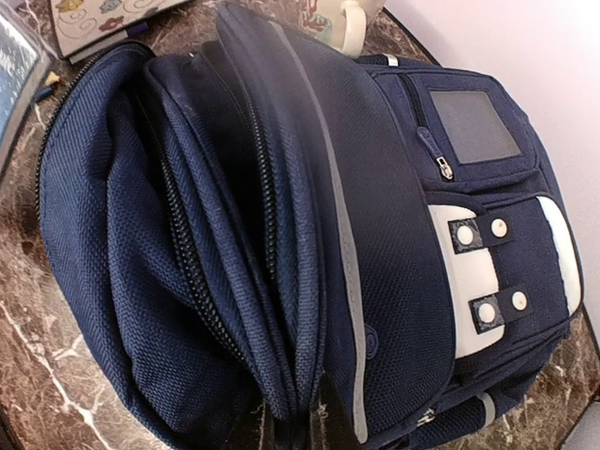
<question>Work out which of the folded navy fabric at (282, 234) and point (387, 388) is closer to the camera.
[a] the folded navy fabric at (282, 234)
[b] point (387, 388)</question>
<answer>a</answer>
<question>Work out which of point (463, 221) and point (315, 413) is closer to the camera.
[a] point (315, 413)
[b] point (463, 221)</question>
<answer>a</answer>
<question>Work out which of point (315, 246) and point (424, 302) is closer to the camera.
[a] point (424, 302)
[b] point (315, 246)</question>
<answer>b</answer>
<question>Work out which of point (317, 363) and point (512, 311) is closer to the camera.
[a] point (317, 363)
[b] point (512, 311)</question>
<answer>a</answer>
<question>Distance from point (317, 363) to the folded navy fabric at (282, 234)?
[a] 1.0 cm
[b] 1.9 cm
[c] 6.6 cm
[d] 3.5 cm</question>
<answer>d</answer>
<question>How distant is point (463, 221) from point (424, 302)?
[a] 12.5 cm
[b] 7.1 cm</question>
<answer>b</answer>
